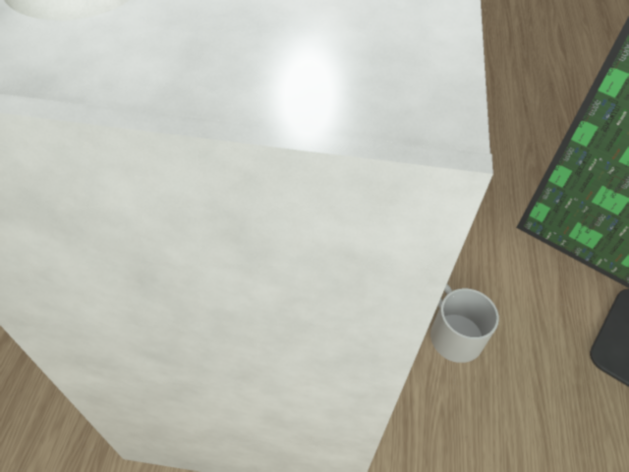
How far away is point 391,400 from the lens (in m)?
0.441

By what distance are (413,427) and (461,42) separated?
62.1 cm

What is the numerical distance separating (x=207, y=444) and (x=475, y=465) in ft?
1.207

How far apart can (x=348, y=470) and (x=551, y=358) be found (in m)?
0.400

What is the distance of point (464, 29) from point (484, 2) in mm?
1294

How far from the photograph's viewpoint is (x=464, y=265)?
0.945 meters

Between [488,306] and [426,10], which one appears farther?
[488,306]

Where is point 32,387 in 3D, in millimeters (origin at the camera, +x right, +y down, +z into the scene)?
(-404, 218, 796)

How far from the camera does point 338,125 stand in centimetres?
24.3

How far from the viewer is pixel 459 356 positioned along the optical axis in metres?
0.823

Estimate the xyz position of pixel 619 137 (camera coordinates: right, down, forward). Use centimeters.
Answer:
(36.6, -11.8, 66.6)

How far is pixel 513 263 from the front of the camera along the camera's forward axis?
0.950 metres

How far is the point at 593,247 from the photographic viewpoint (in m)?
0.798

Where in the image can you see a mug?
(466, 321)

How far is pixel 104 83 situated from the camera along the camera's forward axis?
0.255 metres

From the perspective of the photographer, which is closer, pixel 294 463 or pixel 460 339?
pixel 294 463

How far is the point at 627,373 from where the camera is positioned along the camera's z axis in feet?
2.710
